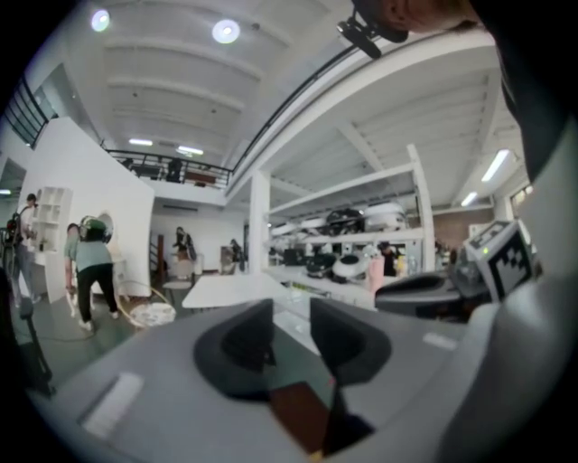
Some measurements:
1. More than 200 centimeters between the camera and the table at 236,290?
No
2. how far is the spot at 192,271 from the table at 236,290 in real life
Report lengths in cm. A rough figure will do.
158 centimeters
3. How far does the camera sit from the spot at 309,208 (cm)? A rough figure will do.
173 centimeters
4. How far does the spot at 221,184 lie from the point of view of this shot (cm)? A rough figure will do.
423 centimeters
